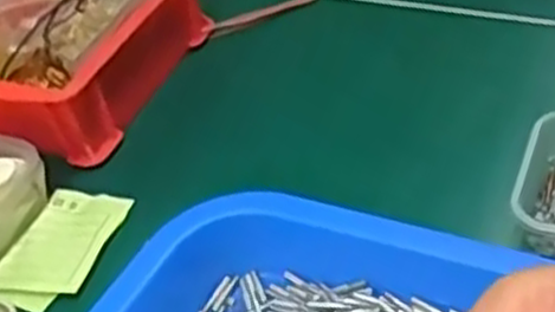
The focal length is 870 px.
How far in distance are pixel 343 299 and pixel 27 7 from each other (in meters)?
0.270

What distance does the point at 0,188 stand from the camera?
438 millimetres

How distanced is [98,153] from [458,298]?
0.223 meters

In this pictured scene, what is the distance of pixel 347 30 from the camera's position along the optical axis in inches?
21.96

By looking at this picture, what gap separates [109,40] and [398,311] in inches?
8.80

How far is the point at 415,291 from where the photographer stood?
36.6 cm

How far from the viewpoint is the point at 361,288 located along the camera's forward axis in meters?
0.378

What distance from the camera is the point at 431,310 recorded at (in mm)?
362

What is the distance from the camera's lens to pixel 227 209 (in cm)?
39.7

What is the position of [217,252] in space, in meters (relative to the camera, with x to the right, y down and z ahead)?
(-0.026, 0.043, 0.399)

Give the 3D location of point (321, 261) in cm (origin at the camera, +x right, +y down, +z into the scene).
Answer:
(2.0, 4.7, 38.6)

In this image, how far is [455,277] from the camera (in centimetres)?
35.5

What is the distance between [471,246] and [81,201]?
0.214 meters

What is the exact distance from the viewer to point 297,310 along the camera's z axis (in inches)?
14.93

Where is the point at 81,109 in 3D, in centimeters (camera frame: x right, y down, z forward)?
(-10.0, -2.4, 47.0)

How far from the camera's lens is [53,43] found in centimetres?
51.2
